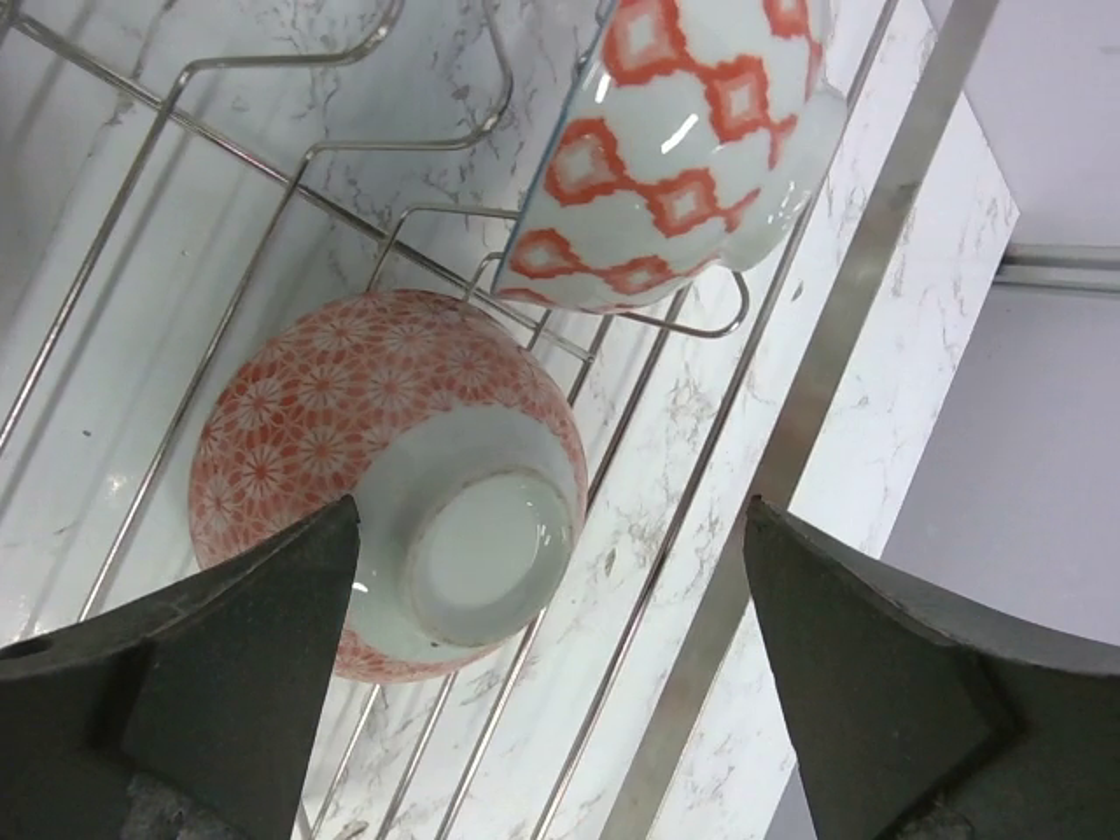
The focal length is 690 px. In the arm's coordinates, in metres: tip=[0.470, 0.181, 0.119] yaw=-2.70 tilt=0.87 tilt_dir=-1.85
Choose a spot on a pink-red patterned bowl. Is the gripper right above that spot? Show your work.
Pink-red patterned bowl: at (398, 401)
Spot straight below the gripper: (499, 493)
Error right in the picture ~ -0.017 m
Error up in the picture ~ 0.022 m
Picture right, in the arm's axes = (cos(yaw), sin(yaw)) = (cos(-2.70), sin(-2.70)) = (-0.904, -0.427)
Picture up, in the arm's axes = (-sin(yaw), cos(yaw)) = (0.427, -0.904)
Move = error right * picture right + error up * picture up = -0.017 * (-0.904, -0.427) + 0.022 * (0.427, -0.904) = (0.025, -0.013) m
New position = tip + move = (0.470, 0.181) + (0.025, -0.013) = (0.495, 0.168) m
Distance to move = sqrt(0.025**2 + (-0.013)**2) = 0.028 m
Lined up (within 0.02 m)? 0.028 >= 0.02, so no
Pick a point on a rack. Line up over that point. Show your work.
Rack: at (67, 53)
Spot straight below the gripper: (499, 493)
Error right in the picture ~ -0.066 m
Error up in the picture ~ 0.102 m
Picture right, in the arm's axes = (cos(yaw), sin(yaw)) = (cos(-2.70), sin(-2.70)) = (-0.904, -0.427)
Picture up, in the arm's axes = (-sin(yaw), cos(yaw)) = (0.427, -0.904)
Move = error right * picture right + error up * picture up = -0.066 * (-0.904, -0.427) + 0.102 * (0.427, -0.904) = (0.103, -0.064) m
New position = tip + move = (0.470, 0.181) + (0.103, -0.064) = (0.573, 0.117) m
Distance to move = sqrt(0.103**2 + (-0.064)**2) = 0.121 m
Lined up already (within 0.02 m)? 0.121 >= 0.02, so no
